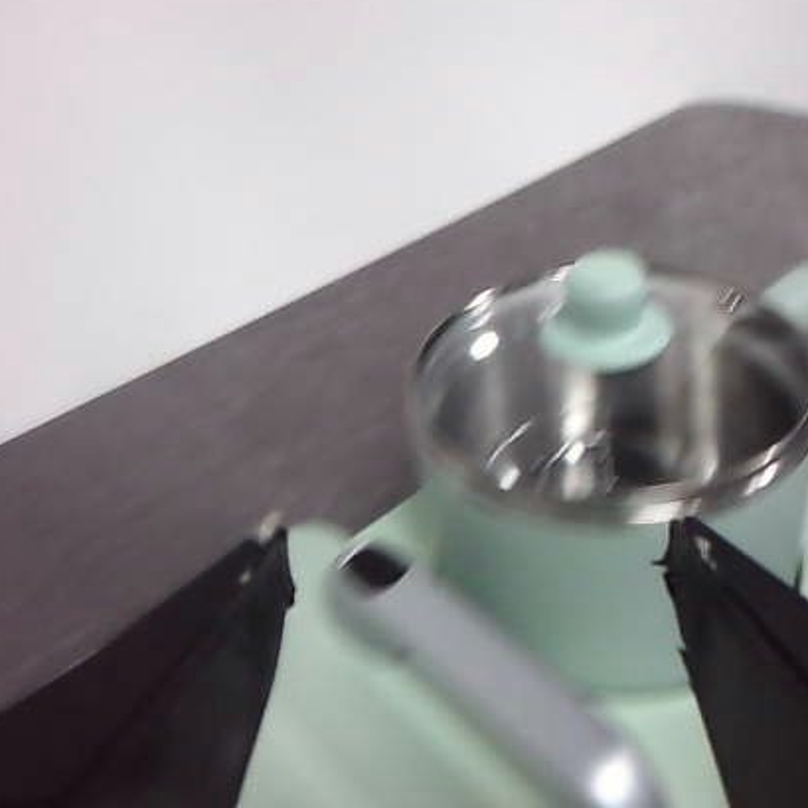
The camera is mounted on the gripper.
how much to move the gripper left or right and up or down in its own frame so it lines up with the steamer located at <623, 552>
4.6 cm right; 9.9 cm down.
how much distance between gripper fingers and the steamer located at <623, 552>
~18.3 cm.
